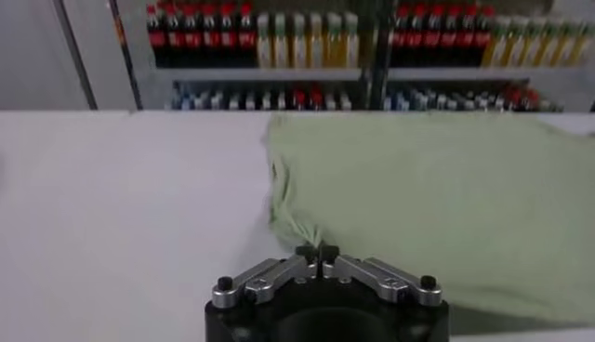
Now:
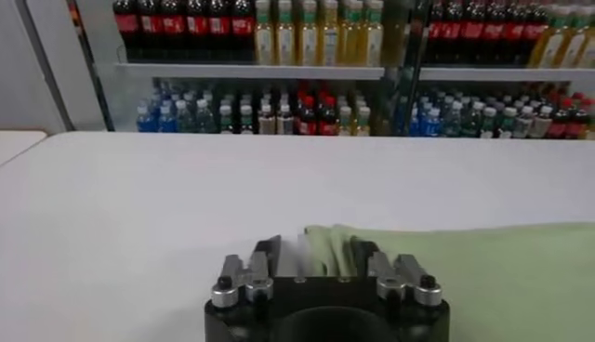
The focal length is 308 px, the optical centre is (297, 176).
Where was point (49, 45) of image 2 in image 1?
[87, 56]
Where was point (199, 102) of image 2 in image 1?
[212, 100]
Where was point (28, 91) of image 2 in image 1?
[67, 96]
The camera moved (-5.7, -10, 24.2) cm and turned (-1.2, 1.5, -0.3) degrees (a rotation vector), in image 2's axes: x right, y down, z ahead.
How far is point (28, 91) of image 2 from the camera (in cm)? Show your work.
Match in image 1: (67, 96)
Lens distortion: small
Corrected for the turn = (67, 96) rotated by (1.2, -1.5, 0.3) degrees = (53, 86)
Disparity in x = 53 - 28 = 25 px
Pixels from centre = 53 - 297 = -244 px
Depth = (focal length * move right - pixels from centre * move ahead) / disparity = (308 * (-5.7) - (-244) * 24.2) / 25 = (-1755.6 - (-5904.8)) / 25 = 4149.2 / 25 = 166.0 cm
